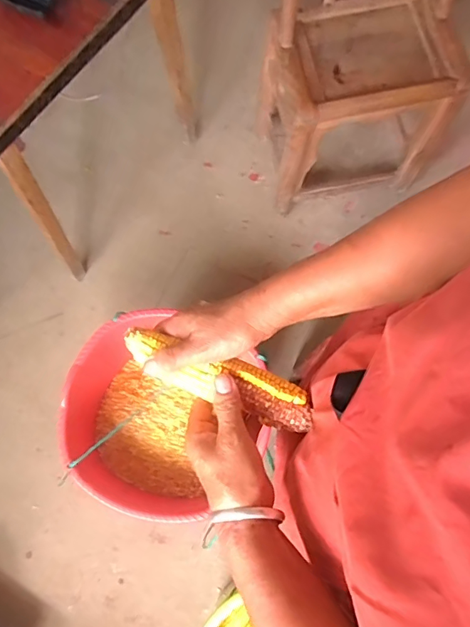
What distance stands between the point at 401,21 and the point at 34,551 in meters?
1.614

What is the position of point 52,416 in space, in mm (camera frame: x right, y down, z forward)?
(-534, 304, 1300)

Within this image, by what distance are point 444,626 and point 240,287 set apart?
132.1 cm

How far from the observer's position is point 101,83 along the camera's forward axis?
165.4cm

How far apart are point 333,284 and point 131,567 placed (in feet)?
3.654

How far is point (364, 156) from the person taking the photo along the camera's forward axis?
1.624 m

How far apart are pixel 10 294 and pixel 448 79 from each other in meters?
1.266

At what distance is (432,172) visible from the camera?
160.2cm

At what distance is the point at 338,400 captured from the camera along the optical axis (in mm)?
311

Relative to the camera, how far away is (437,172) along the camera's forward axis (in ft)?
5.276

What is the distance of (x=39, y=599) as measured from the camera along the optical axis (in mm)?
1133

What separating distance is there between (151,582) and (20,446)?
0.517 m

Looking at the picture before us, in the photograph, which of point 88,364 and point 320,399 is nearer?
point 320,399

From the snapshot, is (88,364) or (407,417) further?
(88,364)

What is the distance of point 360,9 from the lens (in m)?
1.203

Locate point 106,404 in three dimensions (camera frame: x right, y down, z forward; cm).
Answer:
(-34.2, 24.6, 119.1)

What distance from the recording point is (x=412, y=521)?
0.712 ft

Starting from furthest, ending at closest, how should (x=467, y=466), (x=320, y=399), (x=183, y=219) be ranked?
(x=183, y=219) → (x=320, y=399) → (x=467, y=466)

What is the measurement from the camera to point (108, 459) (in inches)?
44.90

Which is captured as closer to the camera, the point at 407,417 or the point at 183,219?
the point at 407,417

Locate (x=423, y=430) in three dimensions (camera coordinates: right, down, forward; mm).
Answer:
(89, 57, 227)

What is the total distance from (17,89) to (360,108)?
29.18 inches

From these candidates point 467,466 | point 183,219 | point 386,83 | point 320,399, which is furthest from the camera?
point 183,219
